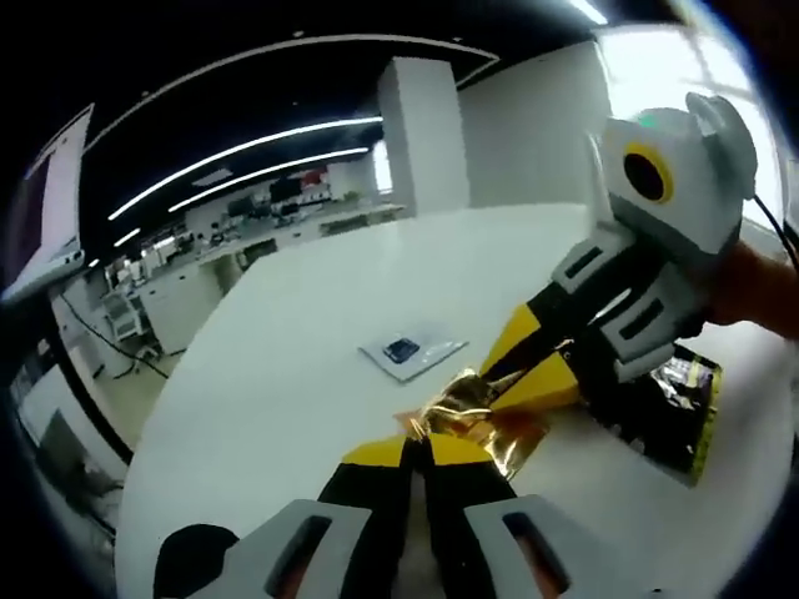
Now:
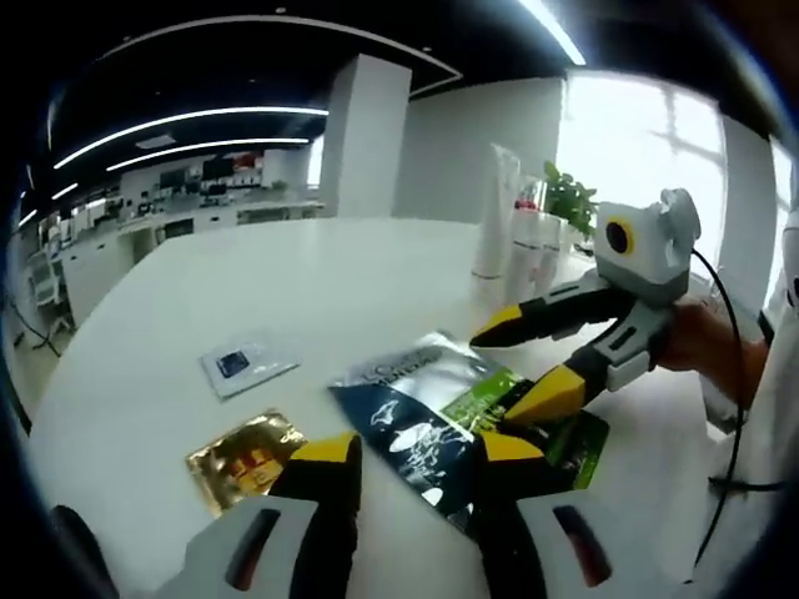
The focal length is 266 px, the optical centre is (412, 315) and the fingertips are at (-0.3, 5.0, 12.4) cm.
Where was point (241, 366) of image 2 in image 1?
[411, 350]
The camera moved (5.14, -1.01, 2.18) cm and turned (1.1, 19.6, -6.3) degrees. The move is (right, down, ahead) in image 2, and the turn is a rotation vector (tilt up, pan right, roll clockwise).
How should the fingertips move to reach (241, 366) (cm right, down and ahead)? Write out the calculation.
Match in image 1: (411, 350)
Lens distortion: too large to triangulate
Depth by eye ≈ 15.5 cm
Right of the camera ≈ -11.9 cm
Down from the camera ≈ 3.5 cm
Offset = (right, down, depth) - fingertips = (-11.9, 3.5, 15.5) - (-0.3, 5.0, 12.4) = (-11.6, -1.5, 3.1) cm
Between the fingers? no
